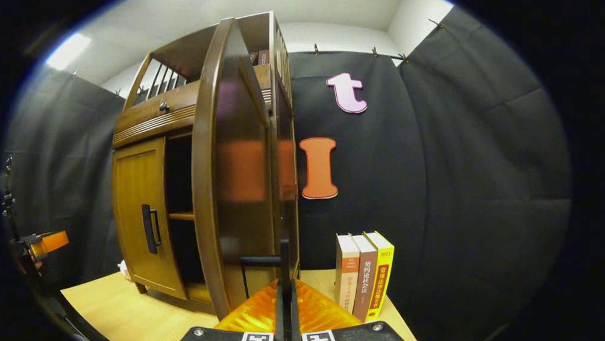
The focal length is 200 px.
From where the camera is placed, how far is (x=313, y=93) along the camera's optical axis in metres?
0.993

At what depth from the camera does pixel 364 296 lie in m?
0.363

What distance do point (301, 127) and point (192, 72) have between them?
0.731 meters

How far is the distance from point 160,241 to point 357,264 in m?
0.521

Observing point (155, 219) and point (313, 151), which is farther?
point (313, 151)

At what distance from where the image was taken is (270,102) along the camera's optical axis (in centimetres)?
39.2

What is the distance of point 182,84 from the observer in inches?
34.47

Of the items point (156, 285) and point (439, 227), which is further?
point (439, 227)

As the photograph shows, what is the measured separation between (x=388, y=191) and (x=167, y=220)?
927 mm

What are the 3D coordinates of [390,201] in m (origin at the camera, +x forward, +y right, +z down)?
(0.877, 0.442, 0.165)

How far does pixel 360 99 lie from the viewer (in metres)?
0.979

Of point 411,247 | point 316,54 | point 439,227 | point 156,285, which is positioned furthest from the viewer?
point 316,54

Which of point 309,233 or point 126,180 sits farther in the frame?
point 309,233

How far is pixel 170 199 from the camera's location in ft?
1.411

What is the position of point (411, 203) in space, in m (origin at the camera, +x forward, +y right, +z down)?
(0.853, 0.563, 0.170)

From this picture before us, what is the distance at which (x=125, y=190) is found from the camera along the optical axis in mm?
415

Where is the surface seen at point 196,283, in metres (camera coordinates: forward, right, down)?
(0.447, -0.337, 0.411)

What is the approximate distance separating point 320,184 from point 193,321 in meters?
0.835

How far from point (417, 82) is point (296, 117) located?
30.56 inches

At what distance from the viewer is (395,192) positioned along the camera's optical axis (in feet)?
2.881

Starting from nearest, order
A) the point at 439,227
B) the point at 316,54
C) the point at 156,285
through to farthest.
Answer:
the point at 156,285 < the point at 439,227 < the point at 316,54

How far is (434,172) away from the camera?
80.1cm

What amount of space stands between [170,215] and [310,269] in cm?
75.7
